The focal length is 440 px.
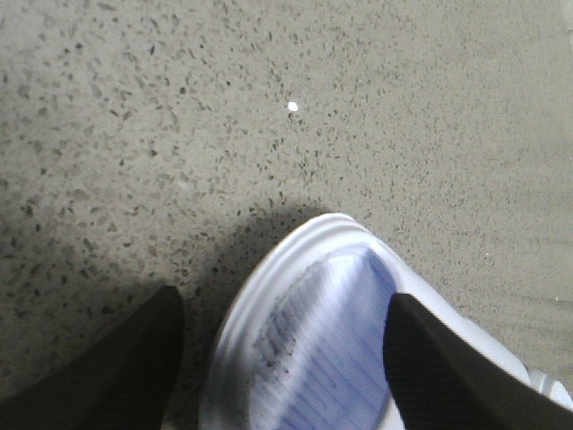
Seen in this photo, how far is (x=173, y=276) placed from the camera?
0.420ft

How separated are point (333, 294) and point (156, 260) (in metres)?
0.063

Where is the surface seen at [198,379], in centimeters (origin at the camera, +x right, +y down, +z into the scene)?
(-2.7, 5.5, 13.4)

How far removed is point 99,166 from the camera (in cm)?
11.4

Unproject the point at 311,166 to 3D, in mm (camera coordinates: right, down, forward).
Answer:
(9, -12, 172)

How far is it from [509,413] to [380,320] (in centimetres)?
9.3

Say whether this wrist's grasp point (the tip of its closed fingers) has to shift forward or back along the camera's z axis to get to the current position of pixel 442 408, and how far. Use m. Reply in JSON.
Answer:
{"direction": "back", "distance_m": 0.034}

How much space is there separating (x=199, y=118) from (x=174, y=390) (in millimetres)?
80

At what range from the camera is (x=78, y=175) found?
110mm

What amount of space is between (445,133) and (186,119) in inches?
6.80

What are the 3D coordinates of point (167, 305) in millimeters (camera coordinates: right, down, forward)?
(-27, 24, 99)

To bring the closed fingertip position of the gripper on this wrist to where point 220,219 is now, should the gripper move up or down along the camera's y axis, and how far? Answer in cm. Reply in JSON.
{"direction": "up", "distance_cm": 2.6}

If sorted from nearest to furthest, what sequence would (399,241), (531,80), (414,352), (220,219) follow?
1. (414,352)
2. (220,219)
3. (399,241)
4. (531,80)

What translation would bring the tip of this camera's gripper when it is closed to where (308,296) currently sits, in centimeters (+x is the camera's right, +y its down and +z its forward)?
(0.7, -0.1, 2.7)

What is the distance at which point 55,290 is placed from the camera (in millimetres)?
106

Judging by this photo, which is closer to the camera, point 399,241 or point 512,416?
point 512,416

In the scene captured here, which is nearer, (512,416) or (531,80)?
(512,416)

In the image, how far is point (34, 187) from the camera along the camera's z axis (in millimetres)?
103

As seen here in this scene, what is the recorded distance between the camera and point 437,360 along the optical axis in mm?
85

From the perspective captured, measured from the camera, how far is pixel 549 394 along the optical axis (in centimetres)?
30.3

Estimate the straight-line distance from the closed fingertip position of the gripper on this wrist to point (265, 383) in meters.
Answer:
0.024

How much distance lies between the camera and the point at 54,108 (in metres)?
0.106

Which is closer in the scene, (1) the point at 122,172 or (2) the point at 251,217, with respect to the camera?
(1) the point at 122,172

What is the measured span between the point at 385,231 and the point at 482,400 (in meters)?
0.141

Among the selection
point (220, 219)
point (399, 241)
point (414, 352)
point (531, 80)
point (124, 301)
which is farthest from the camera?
point (531, 80)

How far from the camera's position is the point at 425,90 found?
239mm

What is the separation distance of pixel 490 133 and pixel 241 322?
0.825 ft
